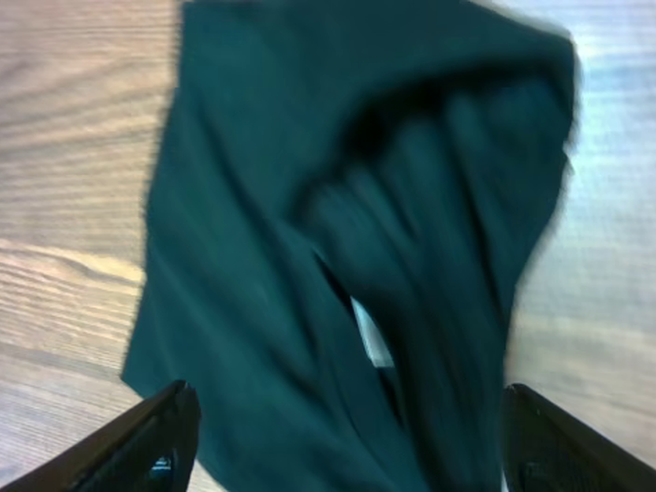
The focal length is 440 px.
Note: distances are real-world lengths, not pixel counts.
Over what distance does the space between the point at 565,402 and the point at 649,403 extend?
0.117ft

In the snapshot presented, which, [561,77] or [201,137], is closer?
[561,77]

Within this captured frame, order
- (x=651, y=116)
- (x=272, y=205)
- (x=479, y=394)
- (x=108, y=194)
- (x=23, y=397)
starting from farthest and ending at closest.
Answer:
(x=23, y=397)
(x=108, y=194)
(x=272, y=205)
(x=479, y=394)
(x=651, y=116)

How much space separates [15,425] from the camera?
323 mm

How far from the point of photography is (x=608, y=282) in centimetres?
19.7

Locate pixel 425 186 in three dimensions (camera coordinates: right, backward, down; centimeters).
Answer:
(4.8, -21.7, -2.9)

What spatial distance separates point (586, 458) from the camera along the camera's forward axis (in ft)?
0.20

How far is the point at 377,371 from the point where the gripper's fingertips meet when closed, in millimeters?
142

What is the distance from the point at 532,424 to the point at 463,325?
14.4 cm

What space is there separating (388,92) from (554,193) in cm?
9.2

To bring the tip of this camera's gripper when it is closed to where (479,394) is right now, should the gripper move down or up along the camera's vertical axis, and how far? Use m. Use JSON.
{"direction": "down", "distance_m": 0.039}

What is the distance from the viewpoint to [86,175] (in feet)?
0.93

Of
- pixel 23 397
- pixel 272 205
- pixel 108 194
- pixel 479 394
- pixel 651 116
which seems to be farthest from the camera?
pixel 23 397

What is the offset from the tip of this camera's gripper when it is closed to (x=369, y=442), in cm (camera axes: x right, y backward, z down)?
(1.9, -14.0, 7.0)

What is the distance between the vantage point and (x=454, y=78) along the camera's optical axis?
0.680ft

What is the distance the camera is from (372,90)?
0.719ft

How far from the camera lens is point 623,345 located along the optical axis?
19.7cm

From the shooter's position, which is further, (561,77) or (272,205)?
(272,205)

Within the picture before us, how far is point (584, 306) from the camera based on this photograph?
0.658 ft

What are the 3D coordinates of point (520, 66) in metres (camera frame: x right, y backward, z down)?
(0.088, -0.198, -0.082)

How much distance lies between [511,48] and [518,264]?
0.10m

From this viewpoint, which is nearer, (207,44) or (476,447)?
(476,447)

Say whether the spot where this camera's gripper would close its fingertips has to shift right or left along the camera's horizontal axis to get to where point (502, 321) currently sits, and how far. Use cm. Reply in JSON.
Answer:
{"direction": "right", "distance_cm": 8.1}

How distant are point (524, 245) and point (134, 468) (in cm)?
18.6

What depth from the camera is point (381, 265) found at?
226 mm

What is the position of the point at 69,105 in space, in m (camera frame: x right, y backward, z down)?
(-0.163, -0.283, -0.088)

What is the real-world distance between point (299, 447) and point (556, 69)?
0.23 meters
